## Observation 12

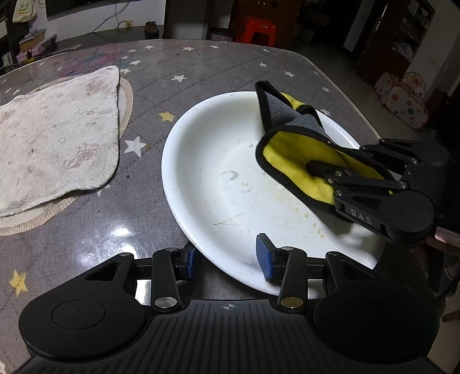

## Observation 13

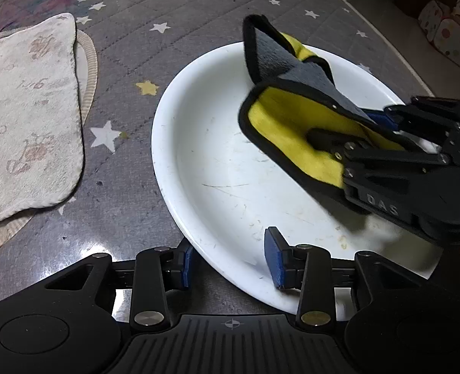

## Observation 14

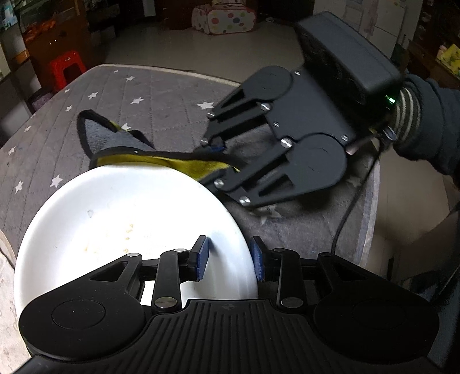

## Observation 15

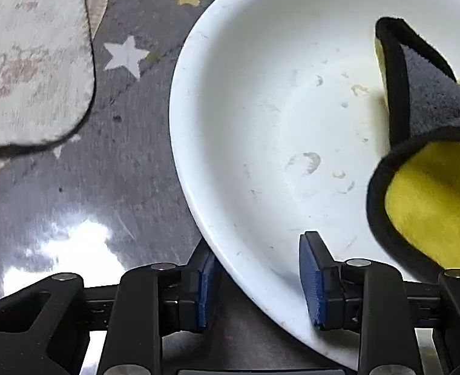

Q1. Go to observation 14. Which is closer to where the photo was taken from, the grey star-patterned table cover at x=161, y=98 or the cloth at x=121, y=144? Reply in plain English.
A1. Between the cloth at x=121, y=144 and the grey star-patterned table cover at x=161, y=98, the nearer to the camera turns out to be the cloth.

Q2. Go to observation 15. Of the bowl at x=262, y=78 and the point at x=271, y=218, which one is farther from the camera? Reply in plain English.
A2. Between the point at x=271, y=218 and the bowl at x=262, y=78, the greater distance from the camera belongs to the bowl at x=262, y=78.

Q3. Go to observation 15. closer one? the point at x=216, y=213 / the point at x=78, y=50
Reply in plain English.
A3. Weighing the point at x=216, y=213 against the point at x=78, y=50 for camera distance, the nearer is the point at x=216, y=213.

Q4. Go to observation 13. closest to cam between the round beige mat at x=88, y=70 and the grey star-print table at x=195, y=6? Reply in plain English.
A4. Measured from the camera, the closer of the round beige mat at x=88, y=70 and the grey star-print table at x=195, y=6 is the round beige mat.

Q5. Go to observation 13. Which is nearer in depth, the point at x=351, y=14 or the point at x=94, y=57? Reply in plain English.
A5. Weighing the point at x=351, y=14 against the point at x=94, y=57 for camera distance, the nearer is the point at x=94, y=57.

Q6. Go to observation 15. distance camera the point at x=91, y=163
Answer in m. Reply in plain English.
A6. From where the picture was taken, the point at x=91, y=163 is about 0.20 metres away.

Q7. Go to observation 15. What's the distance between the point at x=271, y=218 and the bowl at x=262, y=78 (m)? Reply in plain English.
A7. The direct distance between the point at x=271, y=218 and the bowl at x=262, y=78 works out to 0.07 metres.

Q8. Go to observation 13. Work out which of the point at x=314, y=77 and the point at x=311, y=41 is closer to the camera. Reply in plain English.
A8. The point at x=314, y=77 and the point at x=311, y=41 differ in depth, and the closer of them is the point at x=314, y=77.

